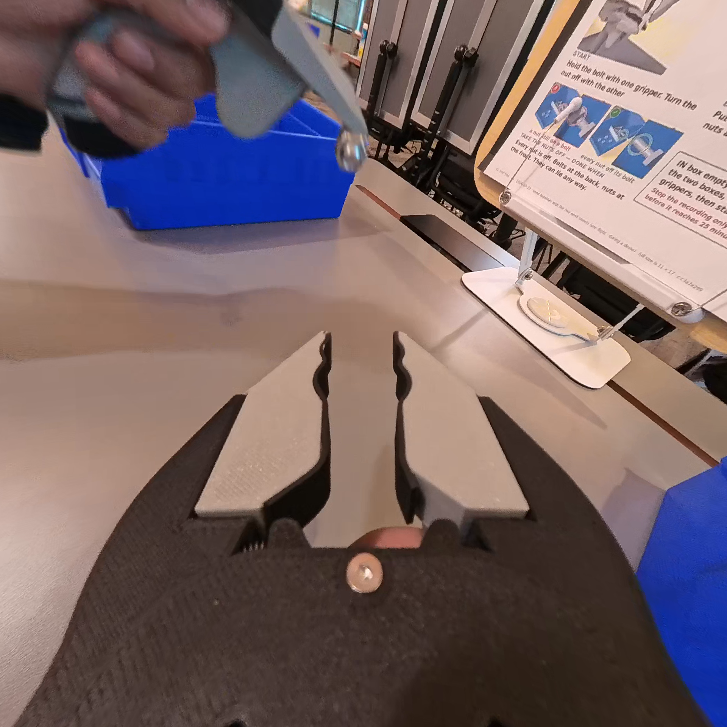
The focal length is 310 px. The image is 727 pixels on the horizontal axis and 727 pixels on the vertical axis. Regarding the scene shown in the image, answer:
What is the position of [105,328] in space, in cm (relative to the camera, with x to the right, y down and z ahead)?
(-19.0, -2.6, 22.4)

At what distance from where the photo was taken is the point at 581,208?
0.966 feet

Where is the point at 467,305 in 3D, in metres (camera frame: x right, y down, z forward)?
(0.136, -0.076, 0.400)

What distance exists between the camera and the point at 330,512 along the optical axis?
185 millimetres

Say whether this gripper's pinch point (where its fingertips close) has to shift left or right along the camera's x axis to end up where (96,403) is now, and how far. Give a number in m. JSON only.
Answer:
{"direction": "left", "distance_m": 0.164}

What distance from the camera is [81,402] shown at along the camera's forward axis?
18.5 centimetres

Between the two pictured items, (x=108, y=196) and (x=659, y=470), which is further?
(x=659, y=470)

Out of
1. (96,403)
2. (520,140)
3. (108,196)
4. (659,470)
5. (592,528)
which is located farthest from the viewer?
(520,140)

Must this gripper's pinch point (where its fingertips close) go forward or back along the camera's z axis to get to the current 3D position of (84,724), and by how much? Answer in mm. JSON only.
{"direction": "back", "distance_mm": 116}

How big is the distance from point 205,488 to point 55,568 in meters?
0.140

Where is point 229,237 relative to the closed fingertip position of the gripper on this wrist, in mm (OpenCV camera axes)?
(-152, -128, 193)

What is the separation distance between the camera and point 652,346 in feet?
7.711

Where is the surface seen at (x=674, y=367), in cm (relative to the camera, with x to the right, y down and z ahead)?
(229.5, 2.7, 225.3)

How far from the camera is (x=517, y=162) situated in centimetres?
32.8

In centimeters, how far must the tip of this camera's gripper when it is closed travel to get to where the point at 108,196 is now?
28.3

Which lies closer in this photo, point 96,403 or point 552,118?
point 96,403

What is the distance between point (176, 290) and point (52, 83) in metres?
0.141

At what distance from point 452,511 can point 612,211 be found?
0.345 m

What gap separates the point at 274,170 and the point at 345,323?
0.196 m

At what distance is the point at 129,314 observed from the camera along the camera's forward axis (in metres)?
0.238

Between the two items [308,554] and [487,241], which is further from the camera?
[487,241]

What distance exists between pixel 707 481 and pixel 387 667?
0.335 m

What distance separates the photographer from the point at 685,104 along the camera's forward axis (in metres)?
0.241

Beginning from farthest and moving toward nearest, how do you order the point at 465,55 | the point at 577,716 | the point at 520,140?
the point at 465,55
the point at 520,140
the point at 577,716

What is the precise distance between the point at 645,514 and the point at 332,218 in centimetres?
48.6

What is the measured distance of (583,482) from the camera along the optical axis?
25.8 centimetres

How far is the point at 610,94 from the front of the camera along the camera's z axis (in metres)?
0.271
